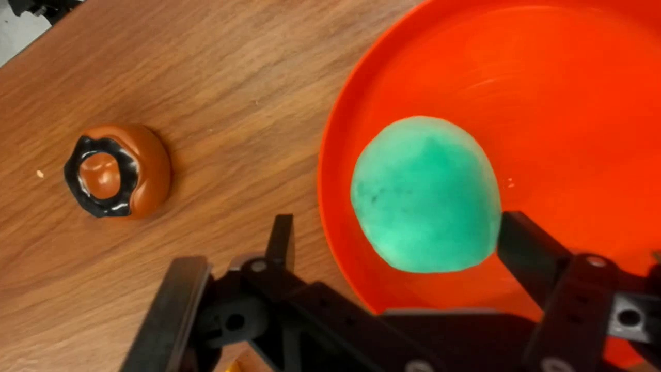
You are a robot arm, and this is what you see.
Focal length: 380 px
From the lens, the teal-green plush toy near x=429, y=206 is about 5.9 inches away.
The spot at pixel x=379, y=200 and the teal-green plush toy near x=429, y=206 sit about 0.8 inches from each other.
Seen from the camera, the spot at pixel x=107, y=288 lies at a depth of 10.6 inches.
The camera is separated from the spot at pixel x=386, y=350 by 3.0 inches.
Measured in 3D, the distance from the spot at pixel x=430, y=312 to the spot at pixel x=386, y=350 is 1.1 inches.
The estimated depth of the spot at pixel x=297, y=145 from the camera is 8.7 inches.
